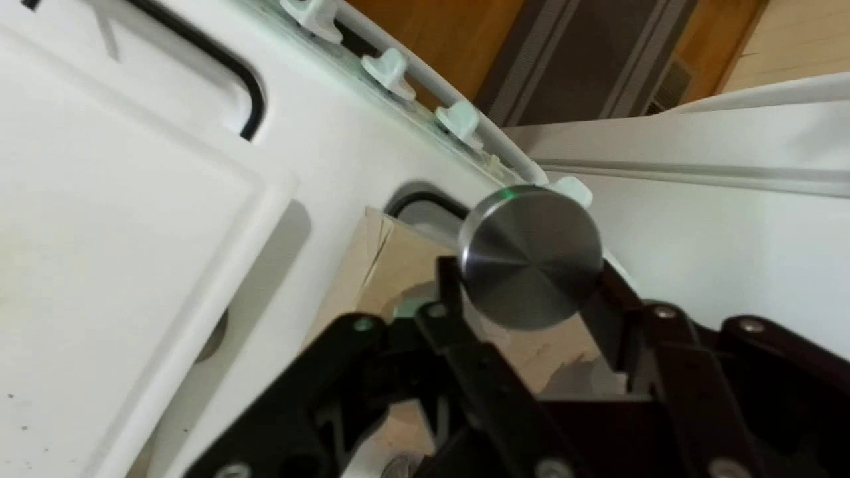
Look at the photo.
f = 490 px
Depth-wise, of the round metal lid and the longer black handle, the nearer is the round metal lid.
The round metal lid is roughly 4 centimeters across.
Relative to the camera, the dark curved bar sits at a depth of 35 centimeters.
